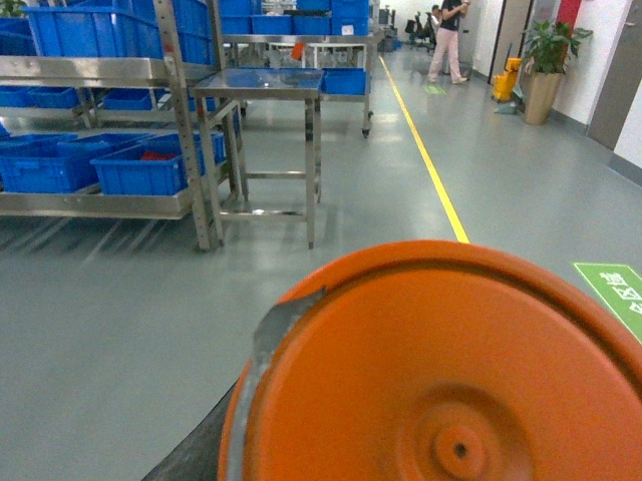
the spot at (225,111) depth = 204.5 centimetres
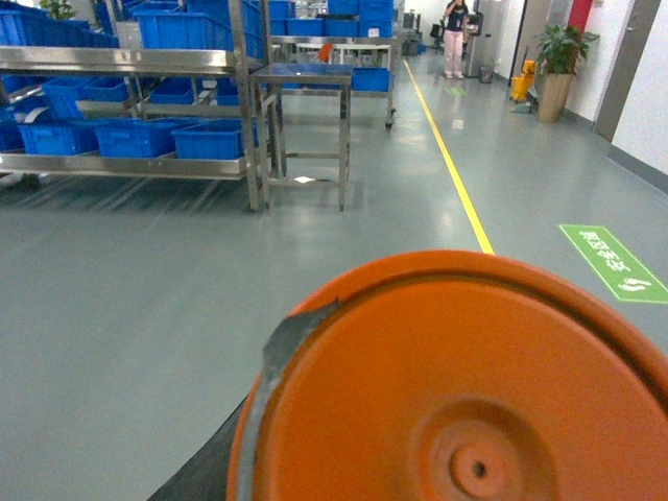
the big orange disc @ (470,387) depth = 9.0 centimetres
